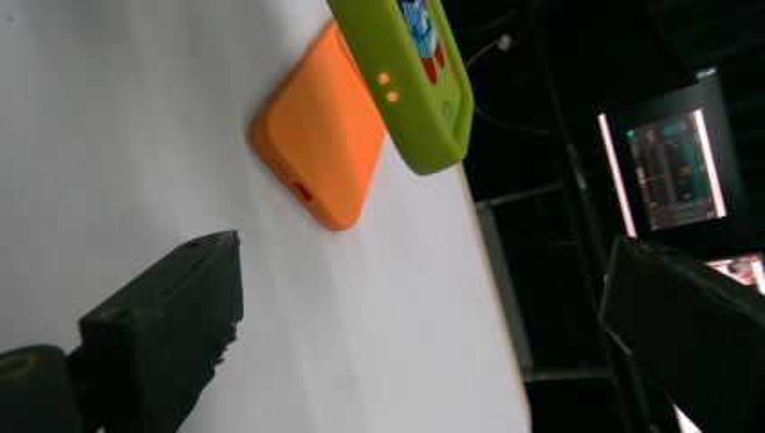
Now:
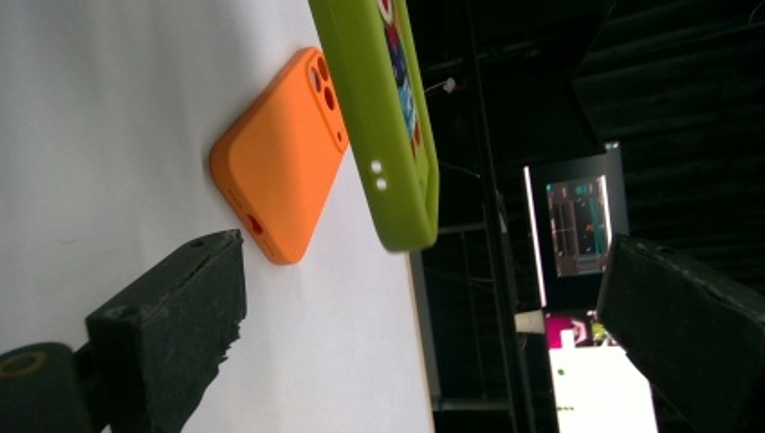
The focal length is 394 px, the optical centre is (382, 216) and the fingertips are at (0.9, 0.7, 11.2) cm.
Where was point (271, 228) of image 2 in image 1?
[320, 194]
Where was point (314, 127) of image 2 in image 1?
[354, 92]
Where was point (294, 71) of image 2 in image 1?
[326, 38]
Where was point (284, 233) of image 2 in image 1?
[335, 198]
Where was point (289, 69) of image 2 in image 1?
[320, 37]
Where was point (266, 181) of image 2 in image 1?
[310, 148]
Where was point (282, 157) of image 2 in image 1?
[323, 124]
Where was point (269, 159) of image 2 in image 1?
[310, 127]
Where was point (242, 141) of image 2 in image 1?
[279, 111]
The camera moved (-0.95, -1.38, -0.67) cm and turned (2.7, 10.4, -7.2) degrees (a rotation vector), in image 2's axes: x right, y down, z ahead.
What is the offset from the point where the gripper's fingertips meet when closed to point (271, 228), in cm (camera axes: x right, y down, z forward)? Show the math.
In image 1: (320, 194)
Lens distortion: small
Corrected for the turn = (320, 194) rotated by (-2.7, -10.4, 7.2) degrees = (246, 199)
Parallax in y = 199 - 228 = -29 px
Pixels from centre = 199 - 216 = -17 px
Depth = (focal length * move down - pixels from centre * move ahead) / parallax = (394 * (-1.38) - (-17) * (-0.67)) / (-29) = (-543.72 - 11.39) / (-29) = -555.11 / (-29) = 19.1 cm
Right of the camera = (x - centre x) * depth / focal length = (271 - 382) * 19.1 / 394 = -5.4 cm
Down from the camera = (y - centre y) * depth / focal length = (228 - 216) * 19.1 / 394 = 0.6 cm
Offset = (right, down, depth) - fingertips = (-5.4, 0.6, 19.1) - (0.9, 0.7, 11.2) = (-6.3, -0.1, 7.9) cm
If I closed now, would that point be between the fingertips? no
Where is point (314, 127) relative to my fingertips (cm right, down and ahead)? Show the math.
In image 1: (354, 92)
Lens distortion: small
Corrected for the turn = (354, 92) rotated by (-2.7, -10.4, 7.2) degrees = (297, 102)
Parallax in y = 102 - 127 = -25 px
Pixels from centre = 102 - 216 = -114 px
Depth = (focal length * move down - pixels from centre * move ahead) / parallax = (394 * (-1.38) - (-114) * (-0.67)) / (-25) = (-543.72 - 76.38) / (-25) = -620.1 / (-25) = 24.8 cm
Right of the camera = (x - centre x) * depth / focal length = (314 - 382) * 24.8 / 394 = -4.3 cm
Down from the camera = (y - centre y) * depth / focal length = (127 - 216) * 24.8 / 394 = -5.6 cm
Offset = (right, down, depth) - fingertips = (-4.3, -5.6, 24.8) - (0.9, 0.7, 11.2) = (-5.2, -6.3, 13.6) cm
If I closed now, would that point be between the fingertips? no
